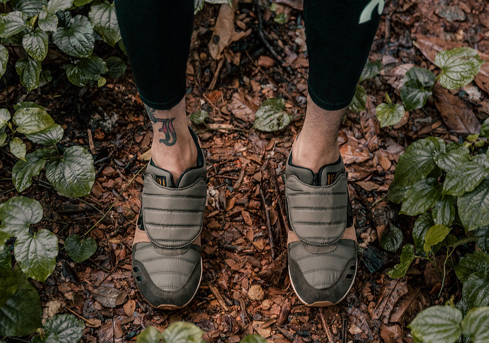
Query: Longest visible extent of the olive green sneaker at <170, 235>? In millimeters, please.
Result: 269
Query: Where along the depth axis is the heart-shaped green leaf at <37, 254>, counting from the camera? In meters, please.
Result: 0.664
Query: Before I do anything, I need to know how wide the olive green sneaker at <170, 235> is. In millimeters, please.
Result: 95
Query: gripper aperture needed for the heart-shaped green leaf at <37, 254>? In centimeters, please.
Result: 6.5
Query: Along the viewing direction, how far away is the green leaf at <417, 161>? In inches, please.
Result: 29.3
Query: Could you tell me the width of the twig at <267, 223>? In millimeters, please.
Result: 7
